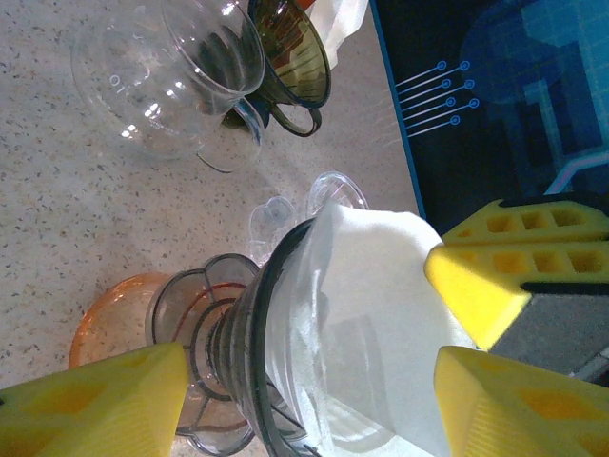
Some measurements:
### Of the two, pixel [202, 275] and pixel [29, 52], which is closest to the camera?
pixel [202, 275]

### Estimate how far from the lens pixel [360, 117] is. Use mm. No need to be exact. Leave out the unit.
584

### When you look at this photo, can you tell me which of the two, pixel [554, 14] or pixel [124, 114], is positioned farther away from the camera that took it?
pixel [554, 14]

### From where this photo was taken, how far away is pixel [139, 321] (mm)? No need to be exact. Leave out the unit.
247

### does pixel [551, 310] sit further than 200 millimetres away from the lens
nope

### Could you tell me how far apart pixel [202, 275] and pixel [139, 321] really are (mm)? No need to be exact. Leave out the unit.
95

